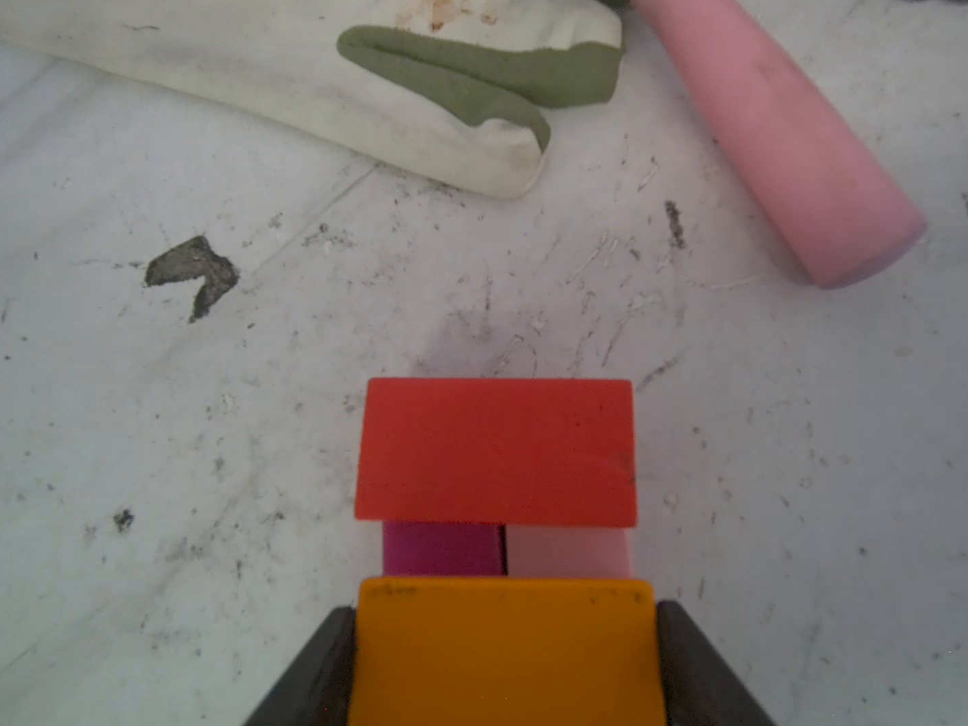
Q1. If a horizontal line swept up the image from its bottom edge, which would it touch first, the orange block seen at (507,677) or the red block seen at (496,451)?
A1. the orange block

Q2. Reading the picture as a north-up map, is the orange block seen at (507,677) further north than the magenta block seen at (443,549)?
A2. no

